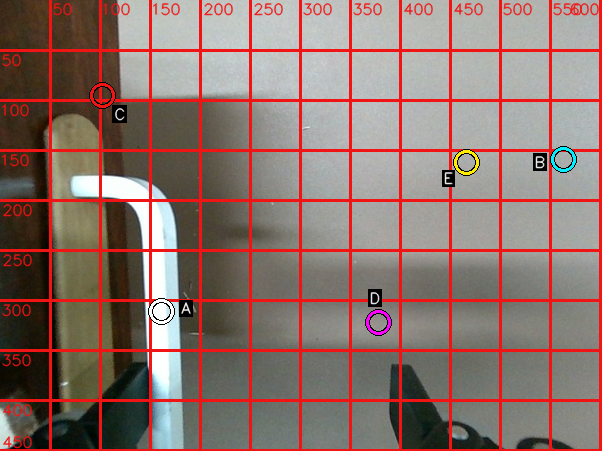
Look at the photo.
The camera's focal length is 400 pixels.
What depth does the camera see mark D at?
Estimated at 11.0 inches.
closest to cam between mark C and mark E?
Mark C is closest.
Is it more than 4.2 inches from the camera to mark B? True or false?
True.
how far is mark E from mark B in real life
They're about 2.3 inches apart.
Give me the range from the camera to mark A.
About 5.6 inches from the camera.
